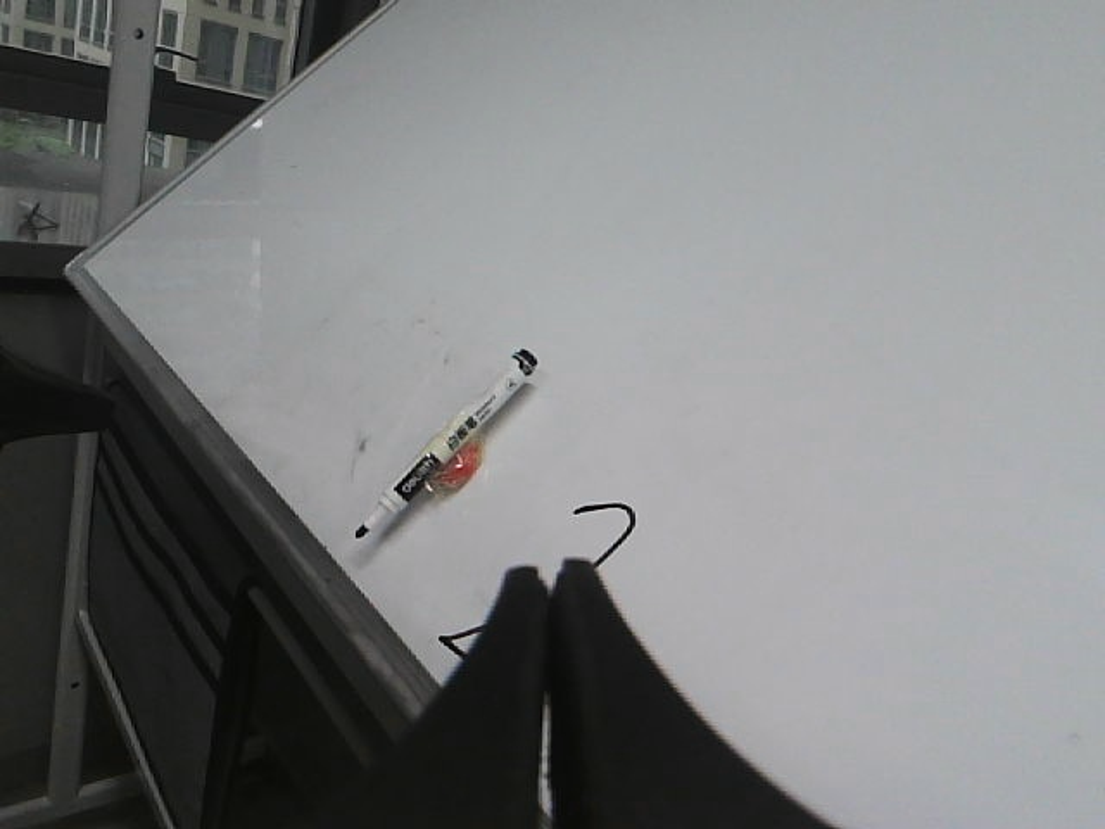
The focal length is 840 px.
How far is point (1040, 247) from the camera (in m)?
0.394
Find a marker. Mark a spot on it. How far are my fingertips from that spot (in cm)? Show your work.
Where the fingertips would meet: at (564, 626), depth ≈ 11.7 cm
Marker: at (473, 415), depth ≈ 45.6 cm
Forward = object depth - fingertip depth = 45.6 - 11.7 = 33.9 cm
Right of the fingertips ≈ -4.7 cm
Down from the fingertips ≈ -2.2 cm
Distance = sqrt(forward^2 + right^2 + down^2) = sqrt(33.9^2 + (-4.7)^2 + (-2.2)^2) = 34.3 cm
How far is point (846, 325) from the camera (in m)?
0.415
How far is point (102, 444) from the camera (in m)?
0.930
